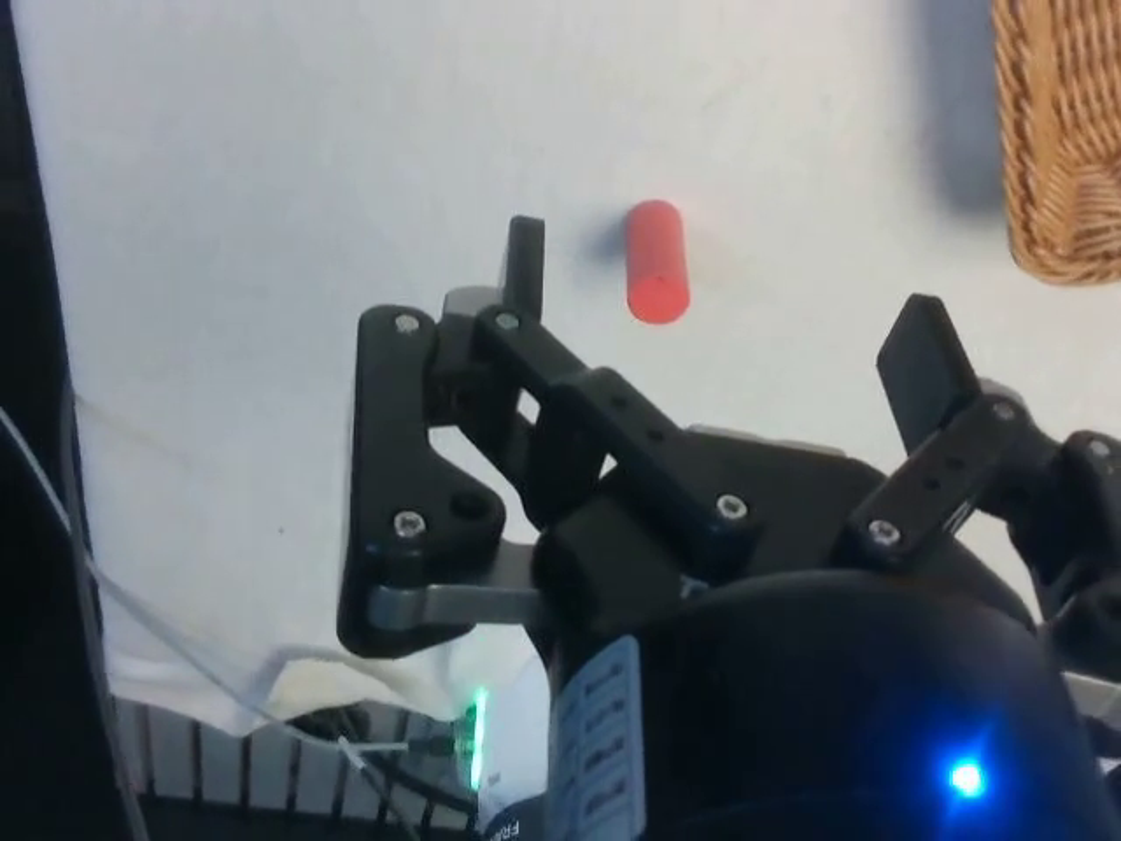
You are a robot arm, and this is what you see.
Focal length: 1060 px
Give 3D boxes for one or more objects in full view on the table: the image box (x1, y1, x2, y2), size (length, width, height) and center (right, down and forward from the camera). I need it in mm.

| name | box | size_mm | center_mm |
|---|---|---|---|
| red cylinder | [625, 200, 690, 324] | [28, 28, 62] | [45, -78, 502] |

